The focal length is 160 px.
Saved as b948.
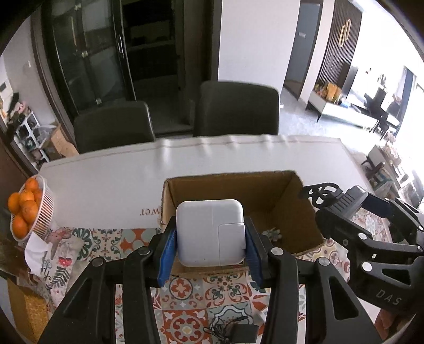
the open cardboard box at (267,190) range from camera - 0.308 m
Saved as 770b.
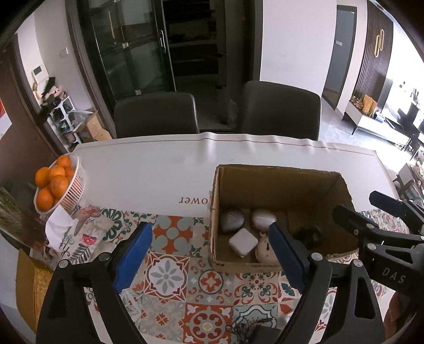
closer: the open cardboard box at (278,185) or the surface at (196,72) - the open cardboard box at (278,185)
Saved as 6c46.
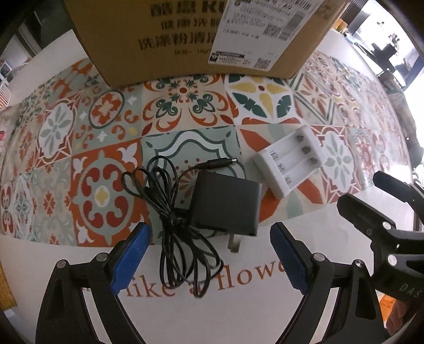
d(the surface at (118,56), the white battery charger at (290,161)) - 0.195 m
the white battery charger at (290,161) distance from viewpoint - 0.143 m
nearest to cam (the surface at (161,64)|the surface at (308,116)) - the surface at (161,64)
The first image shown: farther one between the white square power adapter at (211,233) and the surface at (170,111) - the surface at (170,111)
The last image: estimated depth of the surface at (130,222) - 0.132 m
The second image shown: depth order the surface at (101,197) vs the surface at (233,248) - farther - the surface at (101,197)
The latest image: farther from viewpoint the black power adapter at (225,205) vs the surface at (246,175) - the surface at (246,175)
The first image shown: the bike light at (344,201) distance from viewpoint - 0.108 m
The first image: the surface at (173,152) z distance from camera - 0.499 m
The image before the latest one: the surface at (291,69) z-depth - 0.937 m
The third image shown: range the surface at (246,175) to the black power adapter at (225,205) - 0.046 m
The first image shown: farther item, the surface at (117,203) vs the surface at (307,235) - the surface at (117,203)
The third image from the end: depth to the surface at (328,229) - 0.099 m
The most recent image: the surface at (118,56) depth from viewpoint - 0.102 m
